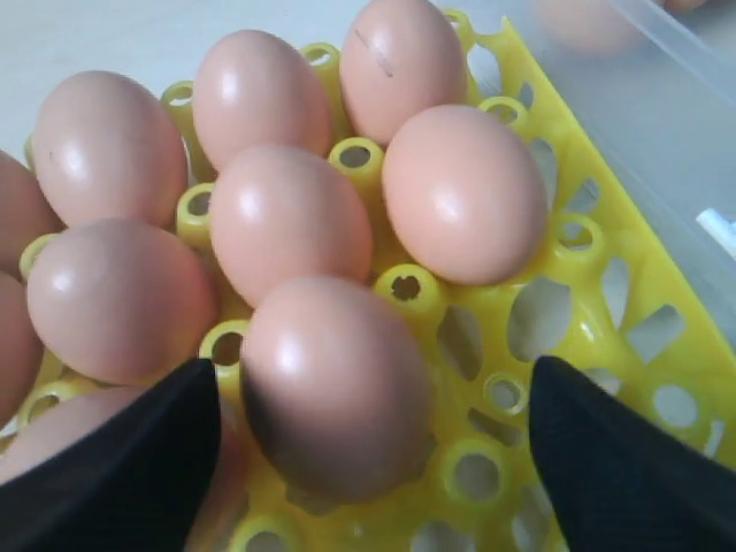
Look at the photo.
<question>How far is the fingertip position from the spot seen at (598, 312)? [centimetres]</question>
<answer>7.0 centimeters</answer>
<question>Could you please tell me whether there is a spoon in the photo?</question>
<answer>No, there isn't.</answer>
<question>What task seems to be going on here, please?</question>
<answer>It seems that eggs are being picked up from or placed into a yellow egg tray.</answer>
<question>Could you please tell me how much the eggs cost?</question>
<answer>I'm sorry, but I can't tell the price of the eggs from the photo.</answer>
